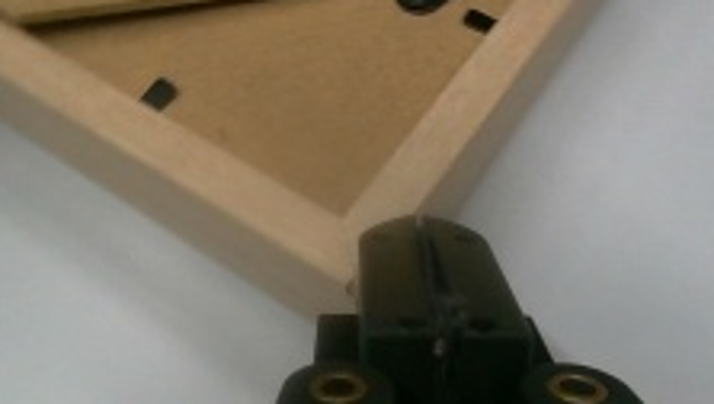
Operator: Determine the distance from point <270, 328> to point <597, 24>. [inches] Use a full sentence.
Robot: The vector from point <270, 328> to point <597, 24> has a length of 4.3 inches.
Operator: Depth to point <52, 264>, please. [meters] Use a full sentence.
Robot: Point <52, 264> sits 0.135 meters from the camera.
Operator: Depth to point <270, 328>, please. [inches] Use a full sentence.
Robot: The z-distance from the camera to point <270, 328> is 5.1 inches.
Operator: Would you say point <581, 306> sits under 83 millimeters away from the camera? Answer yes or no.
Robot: No
